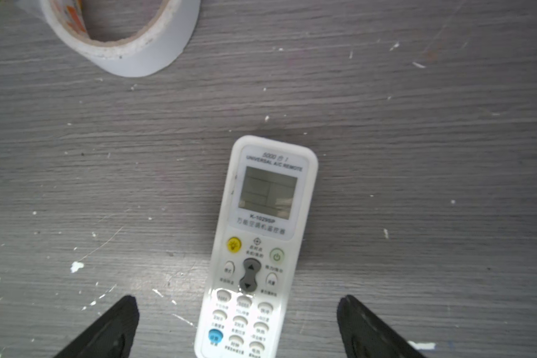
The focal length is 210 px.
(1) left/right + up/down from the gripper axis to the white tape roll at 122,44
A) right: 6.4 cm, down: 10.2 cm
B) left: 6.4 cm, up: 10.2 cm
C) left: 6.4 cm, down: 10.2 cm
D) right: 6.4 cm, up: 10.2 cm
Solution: B
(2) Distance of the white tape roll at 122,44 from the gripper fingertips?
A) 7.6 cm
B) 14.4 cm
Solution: B
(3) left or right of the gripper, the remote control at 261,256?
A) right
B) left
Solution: A
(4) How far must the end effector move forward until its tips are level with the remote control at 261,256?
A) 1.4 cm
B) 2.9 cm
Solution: B
